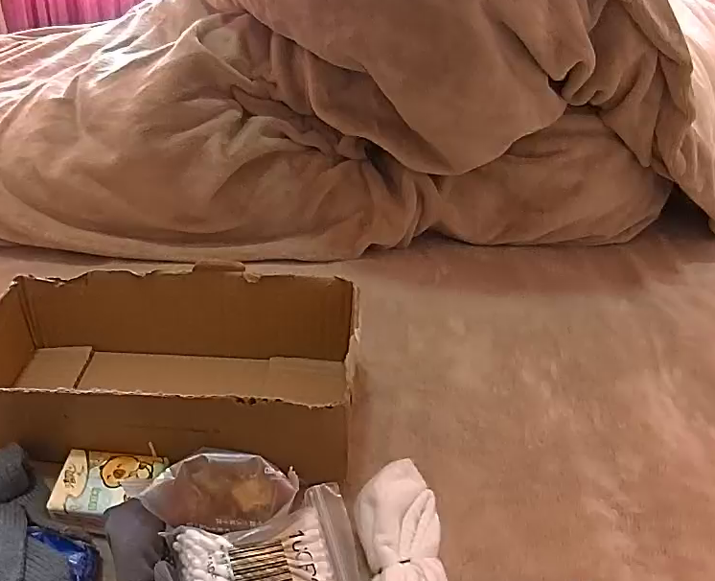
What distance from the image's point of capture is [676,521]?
12.05 inches

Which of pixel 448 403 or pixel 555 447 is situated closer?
pixel 555 447

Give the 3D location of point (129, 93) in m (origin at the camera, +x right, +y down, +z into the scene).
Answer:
(-0.210, -0.198, 0.518)

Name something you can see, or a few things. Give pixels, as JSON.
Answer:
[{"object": "torn-rimmed cardboard box", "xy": [158, 389]}]

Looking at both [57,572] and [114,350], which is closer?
[57,572]

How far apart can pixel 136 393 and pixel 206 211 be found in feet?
0.942

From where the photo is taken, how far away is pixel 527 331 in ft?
1.538

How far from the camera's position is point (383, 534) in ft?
0.851

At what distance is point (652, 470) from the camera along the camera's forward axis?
34.0 cm

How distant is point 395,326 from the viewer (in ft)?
1.530

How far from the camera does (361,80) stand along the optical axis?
1.668 feet

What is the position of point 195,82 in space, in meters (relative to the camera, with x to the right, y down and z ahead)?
(-0.144, -0.199, 0.515)

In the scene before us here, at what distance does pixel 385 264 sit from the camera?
0.554 meters

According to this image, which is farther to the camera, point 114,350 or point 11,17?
point 11,17

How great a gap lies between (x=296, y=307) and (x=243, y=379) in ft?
0.205

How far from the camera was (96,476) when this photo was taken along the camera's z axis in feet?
0.973

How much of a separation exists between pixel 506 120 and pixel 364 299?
0.197 meters

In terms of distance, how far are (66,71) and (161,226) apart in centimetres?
27.9
